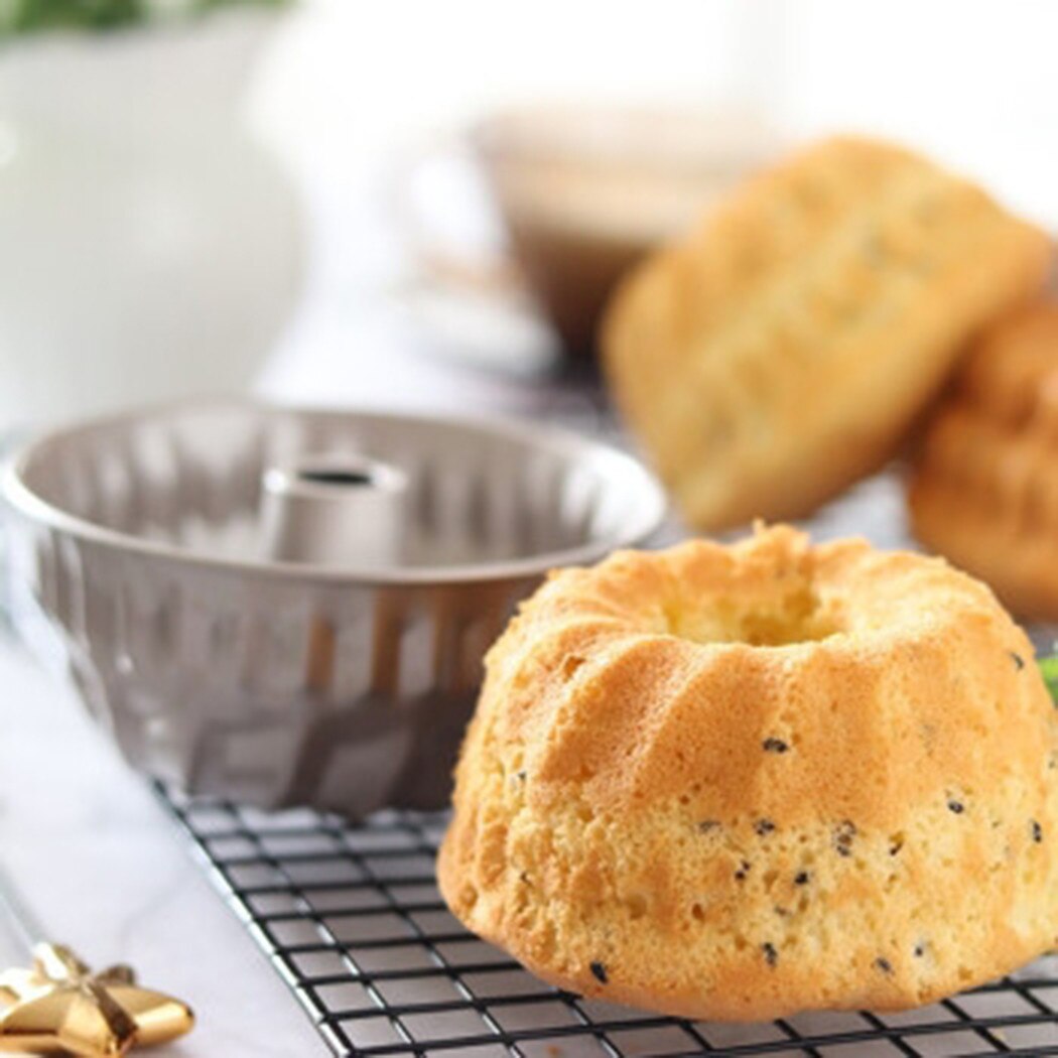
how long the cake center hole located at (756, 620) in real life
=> Probably 2.8 centimetres.
